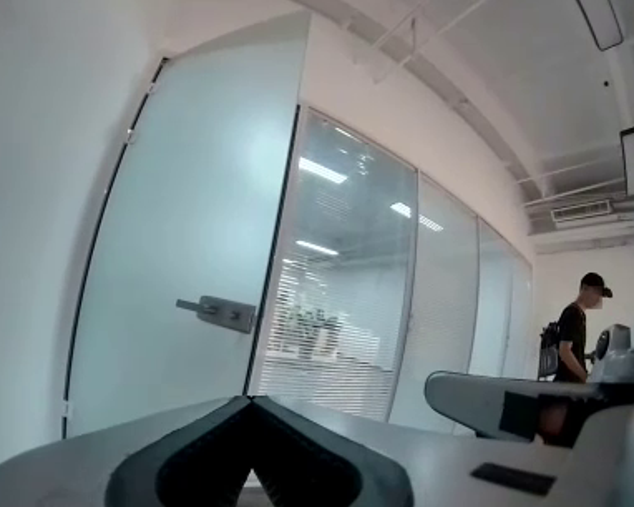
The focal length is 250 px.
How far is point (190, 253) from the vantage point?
0.681m

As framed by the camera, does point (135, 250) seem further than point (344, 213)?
No

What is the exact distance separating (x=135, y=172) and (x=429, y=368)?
238.0cm

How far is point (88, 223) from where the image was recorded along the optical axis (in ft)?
2.561

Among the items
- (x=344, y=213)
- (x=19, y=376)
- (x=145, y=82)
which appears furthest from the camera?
(x=344, y=213)

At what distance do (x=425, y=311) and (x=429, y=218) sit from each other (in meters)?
0.731

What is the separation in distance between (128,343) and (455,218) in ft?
8.620

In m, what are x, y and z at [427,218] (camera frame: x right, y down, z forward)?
(0.895, -0.283, 2.059)

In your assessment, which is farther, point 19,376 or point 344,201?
point 344,201

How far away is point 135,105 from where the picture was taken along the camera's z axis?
3.060 feet

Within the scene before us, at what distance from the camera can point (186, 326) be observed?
622 mm

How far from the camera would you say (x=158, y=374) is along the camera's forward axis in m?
0.601

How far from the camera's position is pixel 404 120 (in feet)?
6.805

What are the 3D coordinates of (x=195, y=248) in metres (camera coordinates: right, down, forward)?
(-0.357, -0.019, 0.681)

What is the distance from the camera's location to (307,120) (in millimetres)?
1518

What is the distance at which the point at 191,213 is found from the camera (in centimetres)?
71.9

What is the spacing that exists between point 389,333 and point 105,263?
1.718m

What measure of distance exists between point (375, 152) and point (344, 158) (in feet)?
1.080

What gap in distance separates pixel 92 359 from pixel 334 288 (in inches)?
50.49

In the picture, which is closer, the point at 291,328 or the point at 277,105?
the point at 277,105

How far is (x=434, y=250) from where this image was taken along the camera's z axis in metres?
2.065

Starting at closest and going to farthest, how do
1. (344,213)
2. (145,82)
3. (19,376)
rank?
(19,376) < (145,82) < (344,213)

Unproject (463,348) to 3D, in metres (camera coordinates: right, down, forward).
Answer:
(1.442, 0.858, 2.278)
